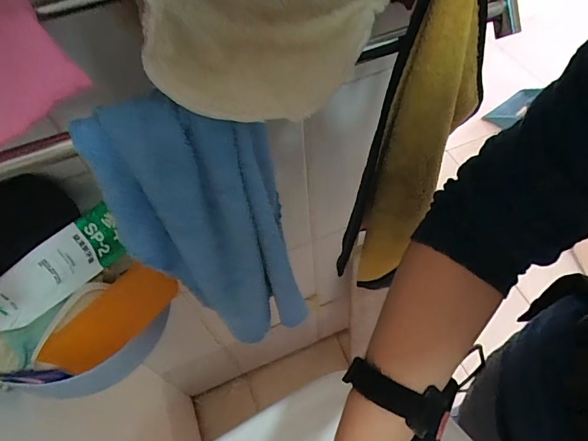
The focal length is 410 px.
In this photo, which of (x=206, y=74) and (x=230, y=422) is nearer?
(x=206, y=74)

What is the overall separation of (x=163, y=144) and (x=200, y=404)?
3.577ft

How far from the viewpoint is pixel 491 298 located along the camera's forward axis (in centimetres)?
31.5

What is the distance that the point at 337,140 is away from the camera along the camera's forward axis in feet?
1.805

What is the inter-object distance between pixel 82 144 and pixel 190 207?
0.087m

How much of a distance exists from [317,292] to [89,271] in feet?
2.025

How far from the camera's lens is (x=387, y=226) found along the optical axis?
0.438 metres

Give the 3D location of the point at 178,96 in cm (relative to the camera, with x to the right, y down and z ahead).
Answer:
(-7.0, -7.4, 24.4)

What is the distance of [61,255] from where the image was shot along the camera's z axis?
0.404m

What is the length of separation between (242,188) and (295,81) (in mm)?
90

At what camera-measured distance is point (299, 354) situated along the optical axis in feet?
4.067

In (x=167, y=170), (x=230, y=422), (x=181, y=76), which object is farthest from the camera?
(x=230, y=422)

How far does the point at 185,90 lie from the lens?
246 millimetres

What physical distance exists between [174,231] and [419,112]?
217 millimetres

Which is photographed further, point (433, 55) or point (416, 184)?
point (416, 184)

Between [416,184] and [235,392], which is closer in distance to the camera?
[416,184]

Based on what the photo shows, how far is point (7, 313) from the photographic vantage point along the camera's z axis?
1.286 feet

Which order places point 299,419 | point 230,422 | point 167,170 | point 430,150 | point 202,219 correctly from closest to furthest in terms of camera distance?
point 167,170 < point 202,219 < point 430,150 < point 299,419 < point 230,422

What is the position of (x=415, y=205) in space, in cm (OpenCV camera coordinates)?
(12.4, -1.5, 41.5)

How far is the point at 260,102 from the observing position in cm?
26.5

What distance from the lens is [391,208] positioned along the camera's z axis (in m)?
0.420

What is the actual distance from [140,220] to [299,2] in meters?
0.186

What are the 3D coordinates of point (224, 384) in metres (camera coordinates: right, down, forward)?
(-0.203, 0.482, 1.194)
